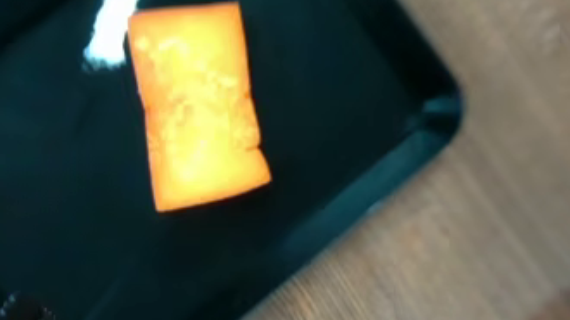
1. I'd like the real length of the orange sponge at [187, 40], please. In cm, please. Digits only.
9.0
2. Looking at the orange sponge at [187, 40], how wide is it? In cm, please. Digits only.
4.8
